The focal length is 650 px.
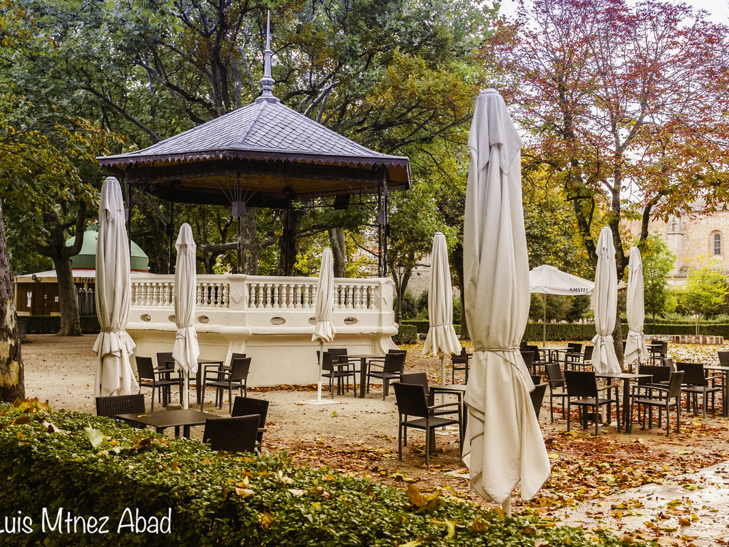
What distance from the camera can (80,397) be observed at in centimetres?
1252

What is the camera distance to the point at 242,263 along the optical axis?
16.7 meters

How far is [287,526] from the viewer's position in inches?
119

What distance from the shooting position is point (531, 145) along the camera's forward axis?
59.5 feet

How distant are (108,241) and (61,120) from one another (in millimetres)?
15691

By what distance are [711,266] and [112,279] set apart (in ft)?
194

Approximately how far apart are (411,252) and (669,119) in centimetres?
1683

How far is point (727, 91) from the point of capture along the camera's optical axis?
14.9 metres

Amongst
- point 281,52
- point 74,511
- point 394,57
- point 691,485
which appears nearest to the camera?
point 74,511

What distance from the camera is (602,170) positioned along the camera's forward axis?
655 inches

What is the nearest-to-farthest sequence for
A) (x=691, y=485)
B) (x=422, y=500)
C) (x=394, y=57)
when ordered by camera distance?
(x=422, y=500) → (x=691, y=485) → (x=394, y=57)

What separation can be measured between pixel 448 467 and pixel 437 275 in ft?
14.8

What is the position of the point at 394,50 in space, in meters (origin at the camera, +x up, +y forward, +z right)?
(7.05, 20.59, 0.96)

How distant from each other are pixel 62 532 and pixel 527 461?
318cm

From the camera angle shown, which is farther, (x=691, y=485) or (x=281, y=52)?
(x=281, y=52)

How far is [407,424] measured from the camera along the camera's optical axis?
8.21 meters

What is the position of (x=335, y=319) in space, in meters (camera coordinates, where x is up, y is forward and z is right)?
(-1.19, 16.71, -0.74)

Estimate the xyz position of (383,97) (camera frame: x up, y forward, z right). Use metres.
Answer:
(5.81, 21.51, 0.62)

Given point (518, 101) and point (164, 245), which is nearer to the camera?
point (518, 101)

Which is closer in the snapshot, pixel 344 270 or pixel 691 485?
pixel 691 485

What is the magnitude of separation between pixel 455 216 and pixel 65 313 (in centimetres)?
1895

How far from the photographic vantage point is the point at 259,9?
2204 centimetres

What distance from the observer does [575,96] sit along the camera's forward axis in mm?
17504
